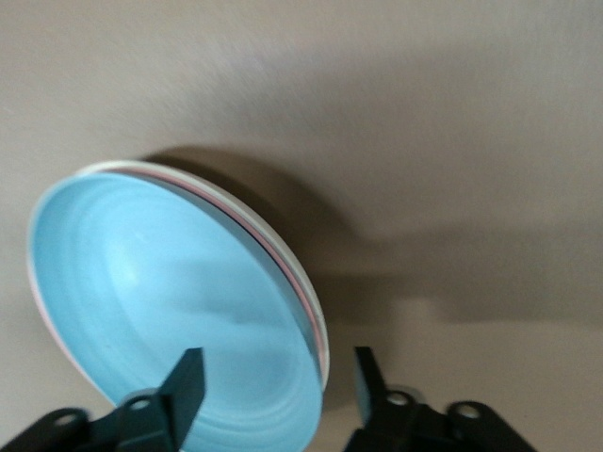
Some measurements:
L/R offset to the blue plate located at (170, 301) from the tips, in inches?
left: 2.5 inches
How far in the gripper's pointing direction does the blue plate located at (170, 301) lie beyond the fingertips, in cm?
4.4 centimeters
